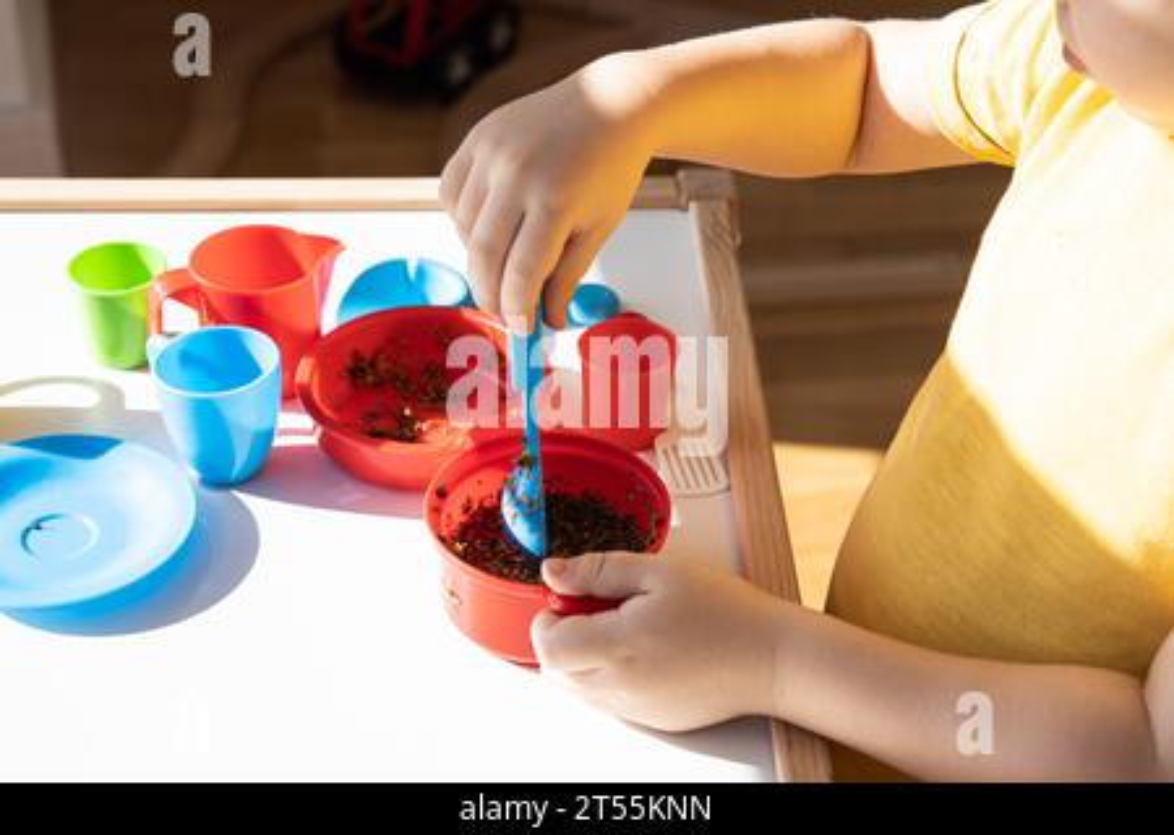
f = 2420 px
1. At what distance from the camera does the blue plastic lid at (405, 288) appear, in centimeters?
It's 115.4 centimeters away.
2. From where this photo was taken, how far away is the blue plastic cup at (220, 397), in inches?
Roughly 40.1 inches.
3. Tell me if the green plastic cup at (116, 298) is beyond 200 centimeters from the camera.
no
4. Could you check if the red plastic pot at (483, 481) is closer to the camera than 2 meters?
yes
